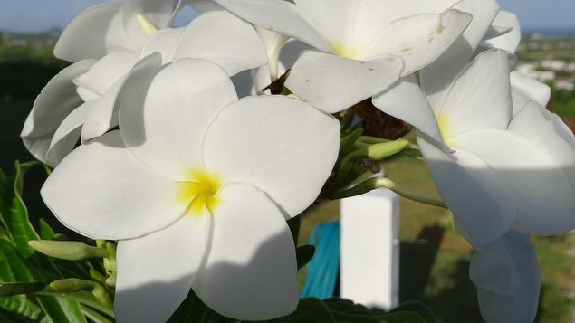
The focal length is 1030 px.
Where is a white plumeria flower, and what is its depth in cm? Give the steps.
Pixel: (197, 194)
Opposite edges: (117, 261), (303, 103)
Size in the image = sqrt((303 - 117)**2 + (261 - 103)**2) = 244 px
Actual size ~ 7.6 cm
Depth = focal length * actual size / size in the image = 1030 * 7.6 / 244 = 32.1 cm
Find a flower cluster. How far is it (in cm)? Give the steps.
Pixel: (300, 130)
Opposite edges: (26, 139), (560, 120)
Size in the image = sqrt((560 - 26)**2 + (139 - 120)**2) = 534 px
Actual size ~ 16.7 cm
Depth = focal length * actual size / size in the image = 1030 * 16.7 / 534 = 32.2 cm
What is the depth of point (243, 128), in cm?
31.6
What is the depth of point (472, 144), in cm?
32.5
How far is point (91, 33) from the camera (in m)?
0.35
